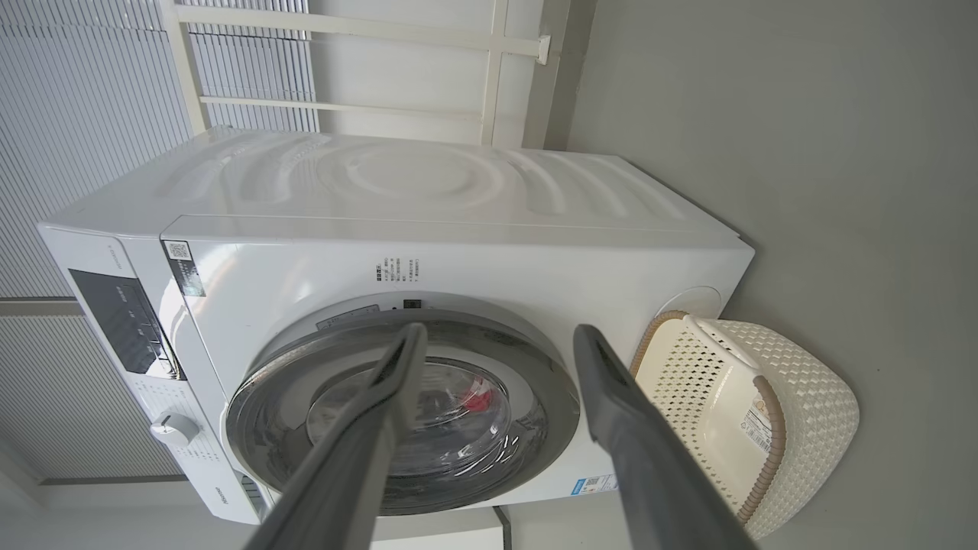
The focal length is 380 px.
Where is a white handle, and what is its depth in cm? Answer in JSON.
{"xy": [731, 356], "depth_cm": 37.0}
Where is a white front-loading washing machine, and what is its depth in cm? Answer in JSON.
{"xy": [260, 254], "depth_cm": 38.4}
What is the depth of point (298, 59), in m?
1.008
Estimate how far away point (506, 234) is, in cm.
43.9
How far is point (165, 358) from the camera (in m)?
0.444
